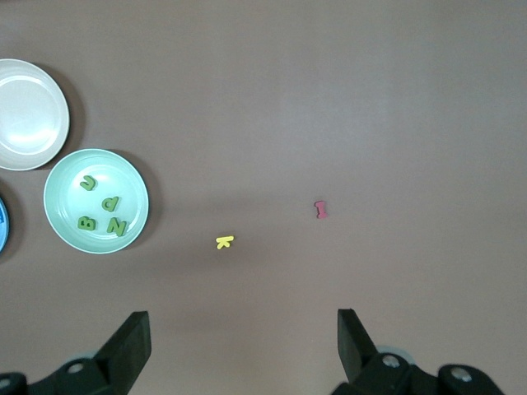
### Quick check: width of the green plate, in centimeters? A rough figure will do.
19

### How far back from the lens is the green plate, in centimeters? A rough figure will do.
61

